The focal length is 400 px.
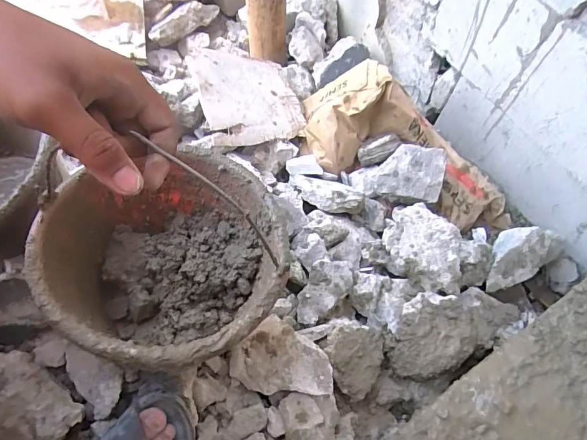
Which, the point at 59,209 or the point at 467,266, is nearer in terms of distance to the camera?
the point at 59,209

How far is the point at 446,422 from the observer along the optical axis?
523 mm

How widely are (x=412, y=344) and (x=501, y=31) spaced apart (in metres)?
0.586

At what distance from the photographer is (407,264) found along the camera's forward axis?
2.190 feet

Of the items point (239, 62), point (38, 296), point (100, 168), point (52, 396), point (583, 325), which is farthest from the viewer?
point (239, 62)

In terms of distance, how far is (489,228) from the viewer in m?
0.888

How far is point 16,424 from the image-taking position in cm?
40.0

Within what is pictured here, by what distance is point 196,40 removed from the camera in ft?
3.287

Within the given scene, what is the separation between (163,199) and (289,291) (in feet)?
0.891

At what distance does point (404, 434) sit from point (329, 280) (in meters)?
0.229

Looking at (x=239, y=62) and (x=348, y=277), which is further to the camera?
(x=239, y=62)

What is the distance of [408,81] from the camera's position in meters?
1.030

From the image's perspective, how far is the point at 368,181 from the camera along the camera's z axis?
81.2cm

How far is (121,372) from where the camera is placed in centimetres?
47.0

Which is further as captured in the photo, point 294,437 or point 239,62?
point 239,62

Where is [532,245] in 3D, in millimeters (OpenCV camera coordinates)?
(426, 45, 755)

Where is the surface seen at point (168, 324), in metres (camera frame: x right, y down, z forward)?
(-0.137, 0.114, 0.424)

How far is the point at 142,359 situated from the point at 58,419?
20.8cm

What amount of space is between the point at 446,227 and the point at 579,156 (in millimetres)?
289

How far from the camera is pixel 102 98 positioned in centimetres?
21.5

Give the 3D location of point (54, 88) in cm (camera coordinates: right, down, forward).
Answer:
(-11.5, -6.3, 18.2)

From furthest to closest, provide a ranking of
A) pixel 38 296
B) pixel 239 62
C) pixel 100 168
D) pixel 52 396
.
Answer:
1. pixel 239 62
2. pixel 52 396
3. pixel 38 296
4. pixel 100 168

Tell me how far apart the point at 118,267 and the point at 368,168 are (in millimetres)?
538
